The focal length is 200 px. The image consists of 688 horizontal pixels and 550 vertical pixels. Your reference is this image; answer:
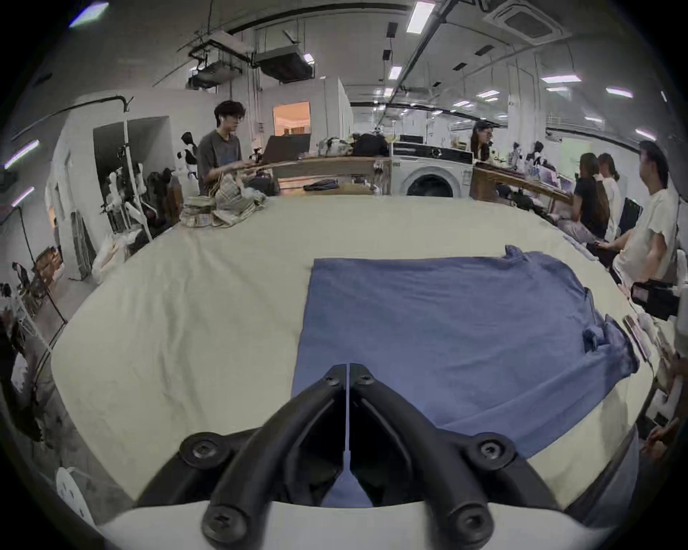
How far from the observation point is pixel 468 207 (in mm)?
772

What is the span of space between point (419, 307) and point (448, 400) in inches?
5.65

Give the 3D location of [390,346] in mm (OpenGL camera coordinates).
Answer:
(55, -86, -233)

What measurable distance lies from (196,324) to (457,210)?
0.898 meters

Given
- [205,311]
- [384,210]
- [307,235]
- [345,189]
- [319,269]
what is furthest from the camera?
[345,189]

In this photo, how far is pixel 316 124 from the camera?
4787 millimetres

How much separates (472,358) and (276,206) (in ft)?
2.675

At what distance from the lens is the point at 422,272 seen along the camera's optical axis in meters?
0.354

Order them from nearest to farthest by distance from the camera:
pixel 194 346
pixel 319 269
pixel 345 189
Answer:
pixel 194 346
pixel 319 269
pixel 345 189

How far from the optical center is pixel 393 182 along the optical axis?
48.76 inches

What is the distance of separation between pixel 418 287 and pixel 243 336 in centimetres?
27.7

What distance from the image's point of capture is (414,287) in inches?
12.68

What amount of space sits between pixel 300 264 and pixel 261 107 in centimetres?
670.8

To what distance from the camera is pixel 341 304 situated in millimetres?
298

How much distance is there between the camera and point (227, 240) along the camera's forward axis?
0.504 metres

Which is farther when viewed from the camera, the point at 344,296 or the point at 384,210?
the point at 384,210

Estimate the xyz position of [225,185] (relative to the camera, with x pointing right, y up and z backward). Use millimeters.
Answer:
(-440, 333, -625)

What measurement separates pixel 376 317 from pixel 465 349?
0.128m

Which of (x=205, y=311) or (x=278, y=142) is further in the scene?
(x=278, y=142)

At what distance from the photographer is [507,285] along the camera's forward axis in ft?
1.019

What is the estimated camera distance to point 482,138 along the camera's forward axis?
1420 millimetres

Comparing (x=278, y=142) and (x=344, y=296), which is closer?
(x=344, y=296)

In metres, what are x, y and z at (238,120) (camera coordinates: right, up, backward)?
(-0.815, 1.189, -1.128)
